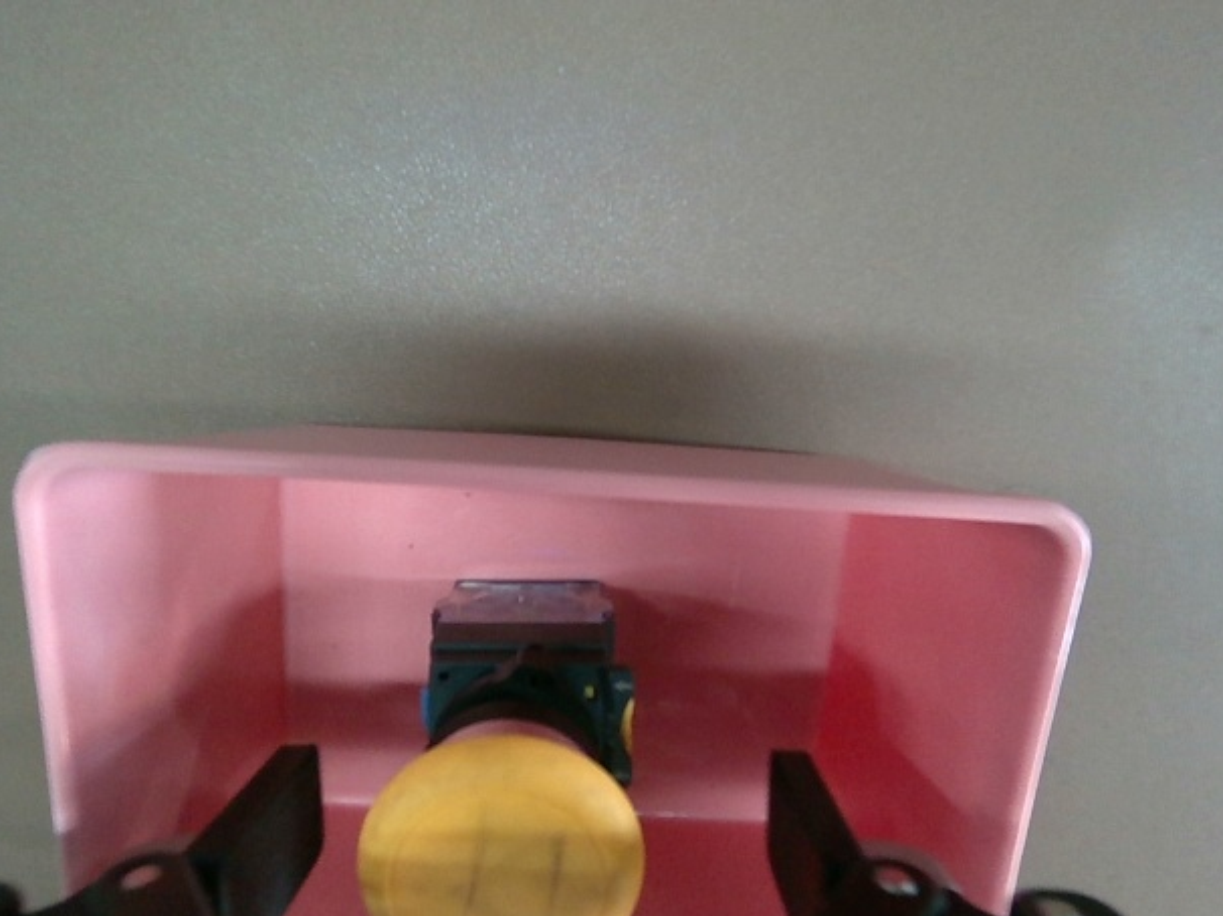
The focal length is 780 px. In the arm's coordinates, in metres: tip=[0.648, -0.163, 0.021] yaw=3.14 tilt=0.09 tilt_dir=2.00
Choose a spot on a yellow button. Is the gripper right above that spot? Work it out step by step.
Yellow button: pixel (501, 858)
Where the gripper would land: (555, 710)
Offset right in the picture ≈ -0.005 m
Offset up in the picture ≈ 0.022 m (as if seen from straight overhead; perspective puts the point's pixel below the landing spot)
Picture right, in the arm's axes = (cos(yaw), sin(yaw)) = (cos(3.14), sin(3.14)) = (-1.000, 0.002)
Picture up, in the arm's axes = (-sin(yaw), cos(yaw)) = (-0.002, -1.000)
Move = offset right × picture right + offset up × picture up = -0.005 × (-1.000, 0.002) + 0.022 × (-0.002, -1.000) = (0.005, -0.022) m
New position = tip + move = (0.648, -0.163) + (0.005, -0.022) = (0.653, -0.185) m
Distance to move = √(0.005² + (-0.022)²) = 0.023 m
Lined up (within 0.02 m)? 0.023 ≥ 0.02, so no
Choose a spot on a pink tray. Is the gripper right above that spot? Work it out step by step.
Pink tray: pixel (156, 586)
Where the gripper would land: (555, 710)
Offset right in the picture ≈ -0.062 m
Offset up in the picture ≈ 0.051 m
Picture right, in the arm's axes = (cos(yaw), sin(yaw)) = (cos(3.14), sin(3.14)) = (-1.000, 0.002)
Picture up, in the arm's axes = (-sin(yaw), cos(yaw)) = (-0.002, -1.000)
Move = offset right × picture right + offset up × picture up = -0.062 × (-1.000, 0.002) + 0.051 × (-0.002, -1.000) = (0.062, -0.051) m
New position = tip + move = (0.648, -0.163) + (0.062, -0.051) = (0.710, -0.214) m
Distance to move = √(0.062² + (-0.051)²) = 0.080 m
Lined up (within 0.02 m)? 0.080 ≥ 0.02, so no
